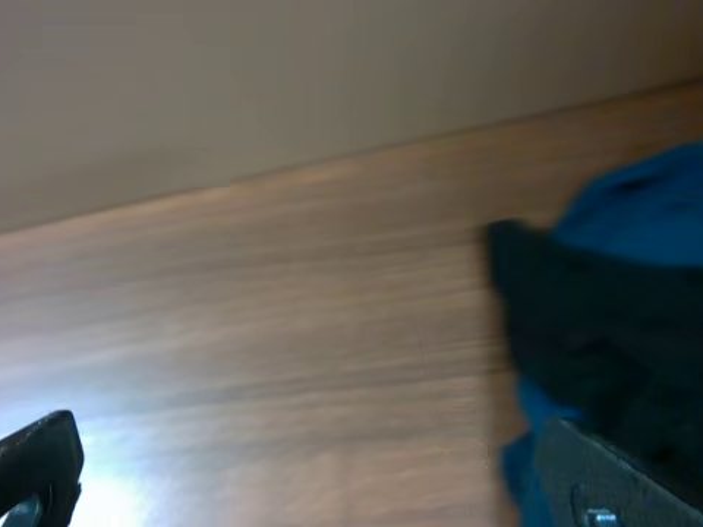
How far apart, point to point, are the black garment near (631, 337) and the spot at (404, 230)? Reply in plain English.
The direct distance between the black garment near (631, 337) and the spot at (404, 230) works out to 202 millimeters.
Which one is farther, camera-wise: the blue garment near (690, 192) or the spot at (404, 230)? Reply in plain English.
Of the blue garment near (690, 192) and the spot at (404, 230), the more remote from the camera is the spot at (404, 230).
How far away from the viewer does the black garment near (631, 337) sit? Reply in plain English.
Along the camera's viewing axis, the black garment near (631, 337) is 332 millimeters out.
